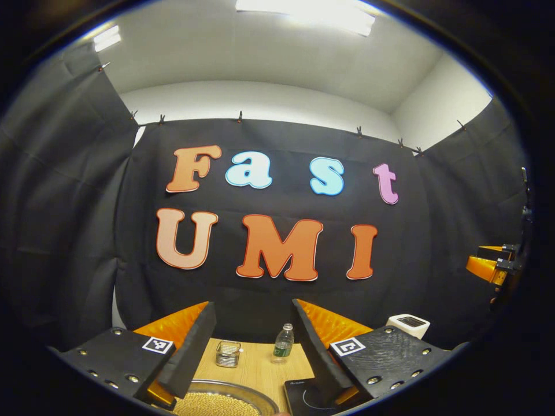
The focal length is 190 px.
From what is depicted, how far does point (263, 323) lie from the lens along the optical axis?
0.655m

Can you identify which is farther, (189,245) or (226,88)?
(226,88)

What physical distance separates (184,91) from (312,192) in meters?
1.582

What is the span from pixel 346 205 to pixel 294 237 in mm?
287

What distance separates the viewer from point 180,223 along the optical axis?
0.730 meters

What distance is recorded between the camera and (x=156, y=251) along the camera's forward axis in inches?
27.46

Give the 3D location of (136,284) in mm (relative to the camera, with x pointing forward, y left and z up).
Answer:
(606, 660, -424)

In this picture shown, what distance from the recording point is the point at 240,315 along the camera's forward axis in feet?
2.154

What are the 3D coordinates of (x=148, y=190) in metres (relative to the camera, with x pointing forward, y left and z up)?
(0.760, 0.652, 0.102)

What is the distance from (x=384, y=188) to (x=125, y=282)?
4.474 ft

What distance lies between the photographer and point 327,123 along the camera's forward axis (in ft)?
4.182

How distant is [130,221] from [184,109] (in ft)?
3.763

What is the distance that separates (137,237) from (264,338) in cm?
81.3

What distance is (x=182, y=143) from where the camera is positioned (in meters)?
0.821

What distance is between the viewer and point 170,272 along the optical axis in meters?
0.677

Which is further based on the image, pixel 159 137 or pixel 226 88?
pixel 226 88

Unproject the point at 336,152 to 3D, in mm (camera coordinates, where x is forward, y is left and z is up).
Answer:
(870, -311, 318)

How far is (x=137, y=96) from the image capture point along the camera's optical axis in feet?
3.735

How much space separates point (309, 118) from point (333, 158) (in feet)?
2.135

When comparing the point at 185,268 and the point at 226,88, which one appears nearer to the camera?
the point at 185,268

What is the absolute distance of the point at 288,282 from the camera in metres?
0.710
